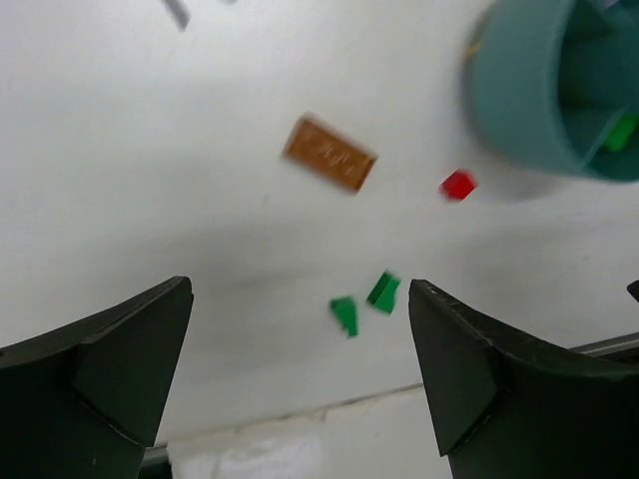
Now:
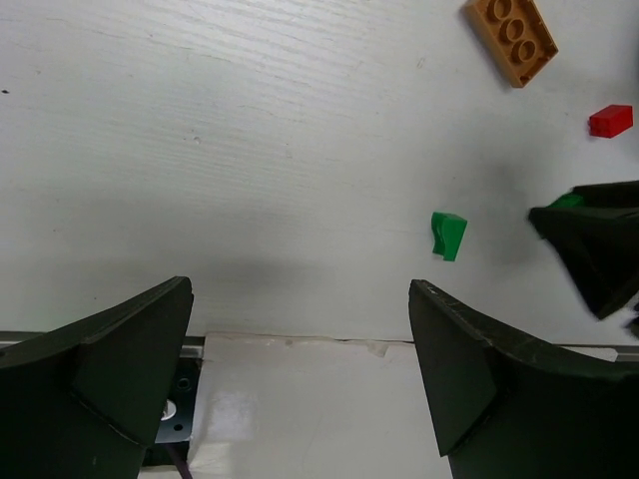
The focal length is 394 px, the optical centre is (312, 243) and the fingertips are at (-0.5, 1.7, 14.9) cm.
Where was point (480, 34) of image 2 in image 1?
[306, 167]
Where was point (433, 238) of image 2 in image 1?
[335, 321]
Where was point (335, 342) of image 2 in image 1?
[278, 421]
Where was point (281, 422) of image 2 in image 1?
out of view
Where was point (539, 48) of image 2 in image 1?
[362, 159]
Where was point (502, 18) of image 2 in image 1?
[316, 153]
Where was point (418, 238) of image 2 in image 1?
[322, 324]
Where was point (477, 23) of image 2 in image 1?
[299, 161]
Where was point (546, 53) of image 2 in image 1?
[370, 160]
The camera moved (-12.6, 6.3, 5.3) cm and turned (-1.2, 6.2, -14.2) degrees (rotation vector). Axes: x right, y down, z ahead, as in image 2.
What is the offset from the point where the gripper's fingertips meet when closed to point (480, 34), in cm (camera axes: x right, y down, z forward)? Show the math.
In image 1: (306, 167)
Lens distortion: small
With the camera's turn undone = (306, 167) rotated by (1.2, -6.2, 14.2) degrees = (284, 154)
Shift in x = 284 - 480 = -196 px
Pixels from centre = 284 - 312 = -28 px
Depth = (focal length * move right - pixels from centre * move ahead) / shift = (394 * (-12.6) - (-28) * 5.3) / (-196) = (-4964.4 - (-148.4)) / (-196) = -4816 / (-196) = 24.6 cm
Right of the camera: about 10.7 cm
Down from the camera: about -13.3 cm
Offset = (right, down, depth) - fingertips = (10.7, -13.3, 24.6) - (-0.5, 1.7, 14.9) = (11.2, -15.0, 9.7) cm
Between the fingers? no
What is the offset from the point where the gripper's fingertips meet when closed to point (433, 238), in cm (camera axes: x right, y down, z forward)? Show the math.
In image 1: (335, 321)
Lens distortion: small
With the camera's turn undone = (335, 321) rotated by (1.2, -6.2, 14.2) degrees = (274, 311)
Shift in x = 274 - 433 = -159 px
Pixels from centre = 274 - 312 = -38 px
Depth = (focal length * move right - pixels from centre * move ahead) / shift = (394 * (-12.6) - (-38) * 5.3) / (-159) = (-4964.4 - (-201.4)) / (-159) = -4763 / (-159) = 30.0 cm
Right of the camera = (x - centre x) * depth / focal length = (433 - 312) * 30.0 / 394 = 9.2 cm
Down from the camera = (y - centre y) * depth / focal length = (238 - 243) * 30.0 / 394 = -0.4 cm
Offset = (right, down, depth) - fingertips = (9.2, -0.4, 30.0) - (-0.5, 1.7, 14.9) = (9.7, -2.1, 15.1) cm
Between the fingers? no
